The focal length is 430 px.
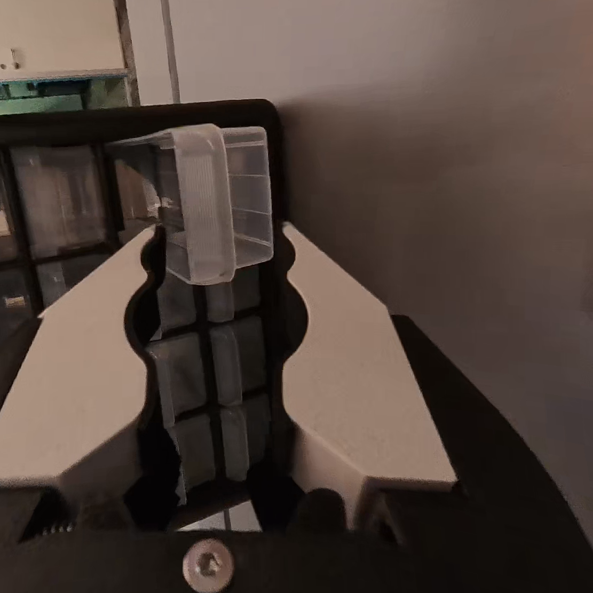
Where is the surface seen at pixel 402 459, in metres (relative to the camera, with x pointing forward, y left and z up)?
(0.071, -0.015, -0.024)

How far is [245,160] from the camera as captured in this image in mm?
147

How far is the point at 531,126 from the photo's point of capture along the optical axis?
0.14 meters

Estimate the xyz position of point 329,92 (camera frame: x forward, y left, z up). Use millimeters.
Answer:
(215, -14, 103)

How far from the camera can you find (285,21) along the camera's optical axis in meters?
0.23

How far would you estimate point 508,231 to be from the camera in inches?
6.20

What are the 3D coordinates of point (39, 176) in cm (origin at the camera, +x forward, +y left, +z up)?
(19.0, 12.9, 6.0)

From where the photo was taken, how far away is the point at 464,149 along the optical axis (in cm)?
16.3

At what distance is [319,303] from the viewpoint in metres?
0.10

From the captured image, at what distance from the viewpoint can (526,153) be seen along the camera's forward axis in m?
0.15

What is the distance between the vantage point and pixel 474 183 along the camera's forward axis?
163mm

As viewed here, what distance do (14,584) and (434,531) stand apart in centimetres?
5.2

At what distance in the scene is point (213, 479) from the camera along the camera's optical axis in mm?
302
